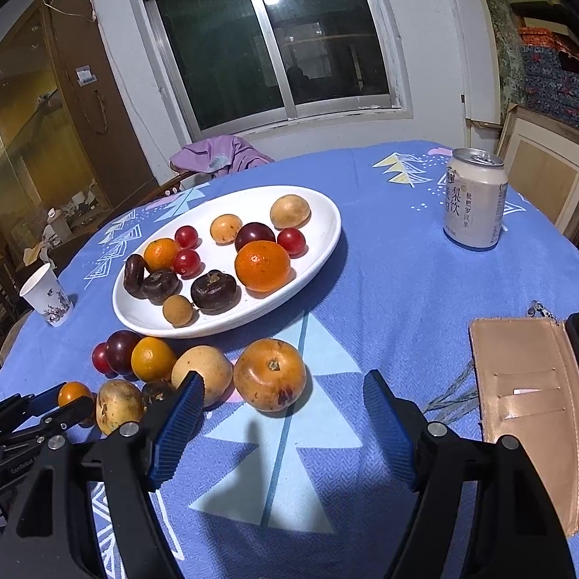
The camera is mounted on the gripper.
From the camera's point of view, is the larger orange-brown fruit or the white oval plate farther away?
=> The white oval plate lies farther out.
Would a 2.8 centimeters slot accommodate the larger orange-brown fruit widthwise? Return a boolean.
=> False
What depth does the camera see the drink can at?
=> The drink can sits about 18.7 centimeters away.
